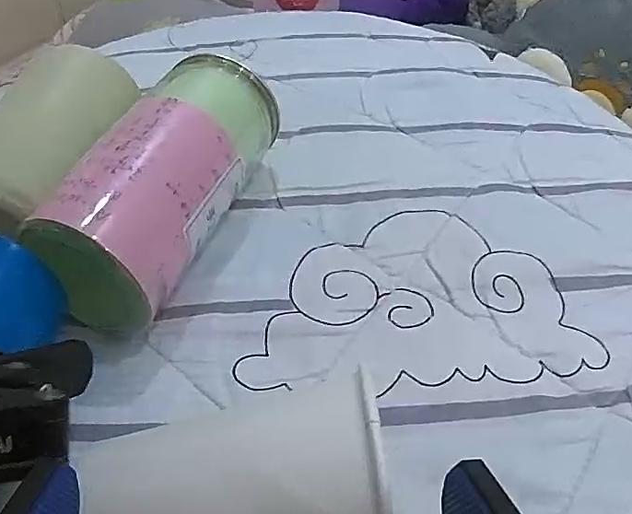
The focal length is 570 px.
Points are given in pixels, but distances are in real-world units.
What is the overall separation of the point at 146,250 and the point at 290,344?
0.07 metres

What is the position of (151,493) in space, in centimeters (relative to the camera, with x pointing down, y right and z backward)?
(5.9, -4.1, -13.0)

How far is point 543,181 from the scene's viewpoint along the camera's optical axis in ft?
0.98

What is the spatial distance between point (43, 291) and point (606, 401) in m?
0.23

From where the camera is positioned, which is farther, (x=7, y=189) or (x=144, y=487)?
(x=7, y=189)

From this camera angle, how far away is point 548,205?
0.936ft

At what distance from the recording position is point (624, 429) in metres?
0.20

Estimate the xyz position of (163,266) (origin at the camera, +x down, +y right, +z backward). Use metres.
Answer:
(0.003, -0.058, -0.213)

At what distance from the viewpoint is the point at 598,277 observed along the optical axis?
9.87 inches

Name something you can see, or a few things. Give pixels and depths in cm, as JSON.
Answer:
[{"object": "white paper cup", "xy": [240, 509], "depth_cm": 12.5}, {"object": "cloud drawing", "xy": [415, 306], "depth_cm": 24.0}]

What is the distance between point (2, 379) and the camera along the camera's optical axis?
12.1 cm

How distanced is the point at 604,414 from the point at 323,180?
18.0cm

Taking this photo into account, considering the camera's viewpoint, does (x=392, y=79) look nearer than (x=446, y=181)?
No

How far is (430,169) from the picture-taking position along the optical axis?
304 millimetres

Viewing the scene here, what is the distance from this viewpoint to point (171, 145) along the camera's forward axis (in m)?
0.23

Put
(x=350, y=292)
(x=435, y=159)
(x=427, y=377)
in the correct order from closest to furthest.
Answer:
1. (x=427, y=377)
2. (x=350, y=292)
3. (x=435, y=159)

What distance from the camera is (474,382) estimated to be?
0.21 metres

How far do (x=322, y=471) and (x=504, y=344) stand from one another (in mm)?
128
